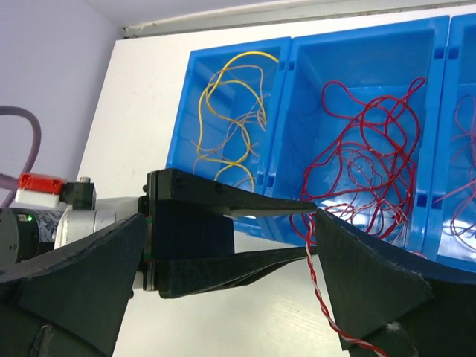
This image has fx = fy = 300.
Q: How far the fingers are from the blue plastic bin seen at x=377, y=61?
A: ~28.7 cm
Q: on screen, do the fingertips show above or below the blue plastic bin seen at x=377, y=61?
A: below
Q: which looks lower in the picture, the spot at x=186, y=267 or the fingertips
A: the spot at x=186, y=267
